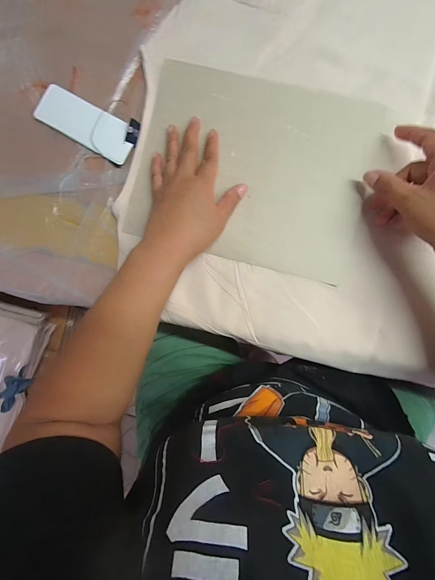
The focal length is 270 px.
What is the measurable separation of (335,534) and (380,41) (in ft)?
1.470

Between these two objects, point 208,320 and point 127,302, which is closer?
point 127,302

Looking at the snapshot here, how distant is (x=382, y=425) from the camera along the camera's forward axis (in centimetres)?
32.6

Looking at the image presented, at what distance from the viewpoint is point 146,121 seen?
303 mm

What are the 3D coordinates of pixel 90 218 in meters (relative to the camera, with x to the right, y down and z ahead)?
(-0.149, -0.084, 0.311)

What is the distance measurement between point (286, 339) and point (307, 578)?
0.184 m

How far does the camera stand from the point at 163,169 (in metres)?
0.290

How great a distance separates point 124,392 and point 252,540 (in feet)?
0.524

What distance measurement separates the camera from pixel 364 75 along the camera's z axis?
0.293m

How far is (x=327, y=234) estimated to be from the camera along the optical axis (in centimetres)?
29.0

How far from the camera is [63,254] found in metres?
0.313

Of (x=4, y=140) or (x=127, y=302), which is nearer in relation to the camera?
(x=127, y=302)

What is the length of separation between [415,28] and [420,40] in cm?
1.4

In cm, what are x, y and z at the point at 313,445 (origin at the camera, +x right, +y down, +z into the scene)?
(7.2, 11.7, 20.0)

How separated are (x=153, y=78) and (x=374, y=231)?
0.301 metres

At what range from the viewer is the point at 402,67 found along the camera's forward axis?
290 mm

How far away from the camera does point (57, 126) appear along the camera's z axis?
312 mm

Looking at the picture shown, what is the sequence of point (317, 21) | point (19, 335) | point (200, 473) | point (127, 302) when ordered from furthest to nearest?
point (19, 335) > point (317, 21) > point (127, 302) > point (200, 473)

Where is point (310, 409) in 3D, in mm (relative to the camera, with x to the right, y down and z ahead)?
(98, 126, 281)

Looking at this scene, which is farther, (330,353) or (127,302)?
(330,353)

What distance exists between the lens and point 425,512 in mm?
155

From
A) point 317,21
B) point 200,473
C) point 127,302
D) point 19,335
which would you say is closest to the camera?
point 200,473

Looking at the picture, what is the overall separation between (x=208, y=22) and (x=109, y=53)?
119 millimetres
